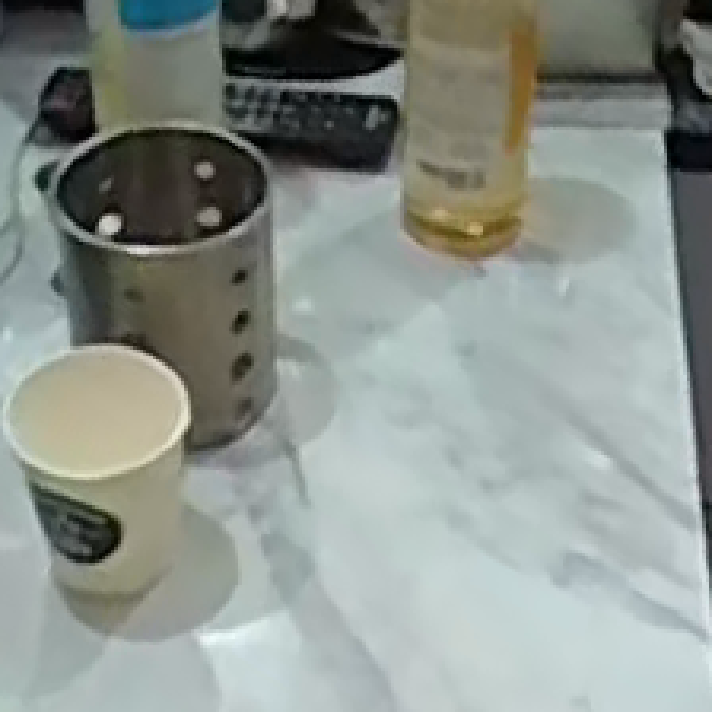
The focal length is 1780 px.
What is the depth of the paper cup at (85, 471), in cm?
77.4
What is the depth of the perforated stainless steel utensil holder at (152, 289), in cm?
85.6
